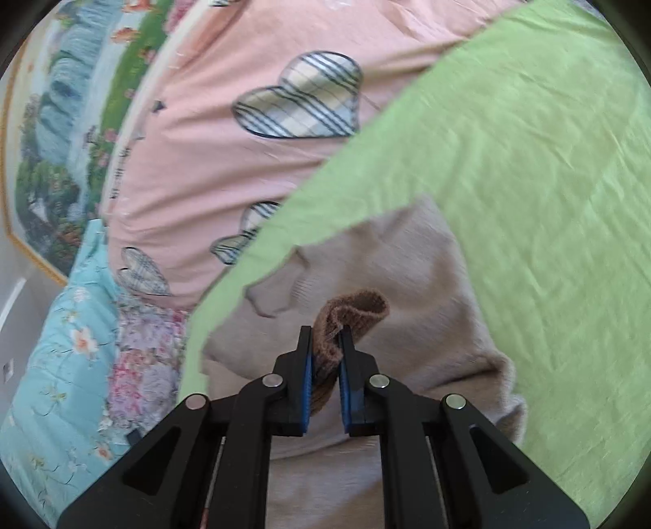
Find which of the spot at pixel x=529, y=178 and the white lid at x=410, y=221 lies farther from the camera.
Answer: no white lid in this image
For this image, is the spot at pixel x=152, y=392 less than 1100 mm away from the camera?
Answer: yes
What's the z-distance of the sweater at x=354, y=313 from the camera? Measure in millimetres.
Answer: 116
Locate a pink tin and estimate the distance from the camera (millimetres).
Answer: not in view
